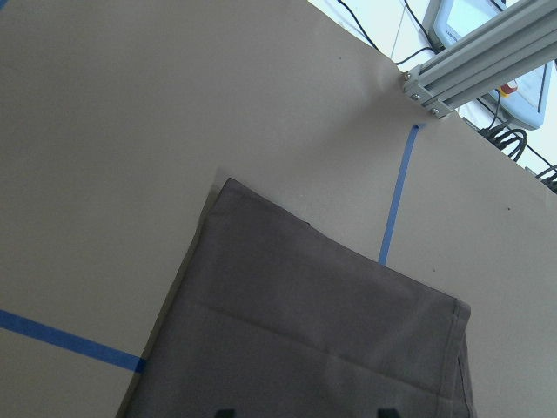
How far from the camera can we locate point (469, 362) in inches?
18.00

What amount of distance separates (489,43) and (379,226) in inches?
8.21

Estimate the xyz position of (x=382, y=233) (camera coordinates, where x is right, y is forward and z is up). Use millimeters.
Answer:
(111, 435, -24)

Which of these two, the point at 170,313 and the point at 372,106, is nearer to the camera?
the point at 170,313

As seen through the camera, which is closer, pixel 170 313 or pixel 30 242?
pixel 30 242

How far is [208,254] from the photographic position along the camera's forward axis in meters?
0.336

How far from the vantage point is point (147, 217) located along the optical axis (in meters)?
0.321

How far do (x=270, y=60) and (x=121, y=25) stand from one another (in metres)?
0.142

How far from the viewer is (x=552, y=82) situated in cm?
86.3

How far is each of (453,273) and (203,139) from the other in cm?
32.6

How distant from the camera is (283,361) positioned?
1.146 ft

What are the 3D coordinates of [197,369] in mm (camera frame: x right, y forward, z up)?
(-63, 312, -122)

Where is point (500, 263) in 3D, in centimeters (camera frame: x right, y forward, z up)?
(28.6, 52.0, -6.7)

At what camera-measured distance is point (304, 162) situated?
1.330 ft

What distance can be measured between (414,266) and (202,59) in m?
0.307

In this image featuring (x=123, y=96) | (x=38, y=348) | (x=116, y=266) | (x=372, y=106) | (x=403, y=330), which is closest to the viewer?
(x=38, y=348)

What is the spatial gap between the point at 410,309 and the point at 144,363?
0.894ft

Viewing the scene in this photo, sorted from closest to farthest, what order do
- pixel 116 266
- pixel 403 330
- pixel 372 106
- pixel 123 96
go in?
pixel 116 266 < pixel 123 96 < pixel 403 330 < pixel 372 106

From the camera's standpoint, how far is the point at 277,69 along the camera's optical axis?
0.413 meters

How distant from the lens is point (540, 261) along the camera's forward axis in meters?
0.563

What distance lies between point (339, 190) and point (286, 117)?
3.60 inches

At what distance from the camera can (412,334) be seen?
0.424 m

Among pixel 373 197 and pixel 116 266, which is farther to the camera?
pixel 373 197
